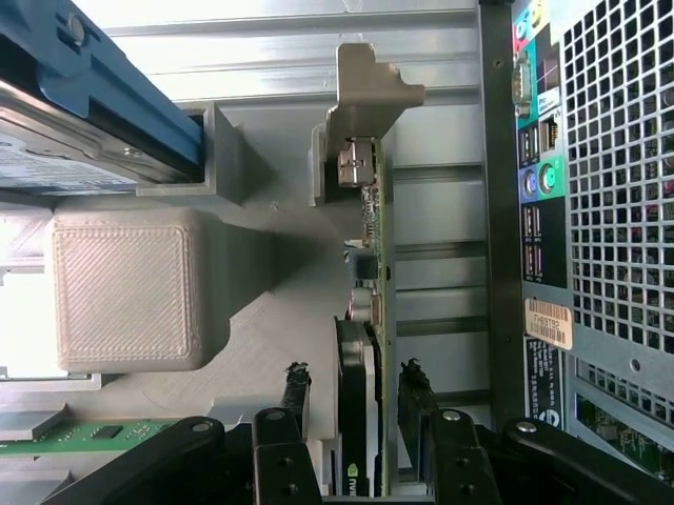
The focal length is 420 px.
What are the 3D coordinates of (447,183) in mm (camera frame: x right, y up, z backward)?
(58, 38, -215)

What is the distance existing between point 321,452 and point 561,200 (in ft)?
0.535

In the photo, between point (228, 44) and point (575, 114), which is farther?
point (228, 44)

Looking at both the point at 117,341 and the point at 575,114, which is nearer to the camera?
the point at 117,341

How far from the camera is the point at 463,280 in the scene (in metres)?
0.217

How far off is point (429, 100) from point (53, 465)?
0.885 ft

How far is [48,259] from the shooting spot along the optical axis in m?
0.071

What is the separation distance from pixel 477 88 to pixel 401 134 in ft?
0.148

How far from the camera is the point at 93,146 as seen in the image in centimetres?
11.5

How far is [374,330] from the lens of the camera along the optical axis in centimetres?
14.3

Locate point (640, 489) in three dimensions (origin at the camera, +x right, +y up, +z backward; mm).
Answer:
(56, -43, -75)

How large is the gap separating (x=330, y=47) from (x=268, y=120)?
5.0 cm

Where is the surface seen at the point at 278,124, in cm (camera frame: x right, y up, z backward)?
(-2.9, 6.8, -21.1)

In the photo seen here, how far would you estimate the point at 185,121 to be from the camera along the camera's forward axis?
6.03 inches

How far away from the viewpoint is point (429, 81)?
0.702 feet

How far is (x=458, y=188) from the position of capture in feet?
0.706

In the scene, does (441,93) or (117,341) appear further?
(441,93)

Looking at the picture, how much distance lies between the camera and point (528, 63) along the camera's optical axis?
18.3 cm

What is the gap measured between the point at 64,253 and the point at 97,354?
0.018m

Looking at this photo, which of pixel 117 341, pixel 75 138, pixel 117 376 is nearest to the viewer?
pixel 117 341

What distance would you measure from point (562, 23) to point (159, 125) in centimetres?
15.3

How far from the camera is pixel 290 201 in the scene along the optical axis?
211 millimetres

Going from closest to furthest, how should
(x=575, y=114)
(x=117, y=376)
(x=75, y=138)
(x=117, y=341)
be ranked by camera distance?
(x=117, y=341)
(x=75, y=138)
(x=575, y=114)
(x=117, y=376)
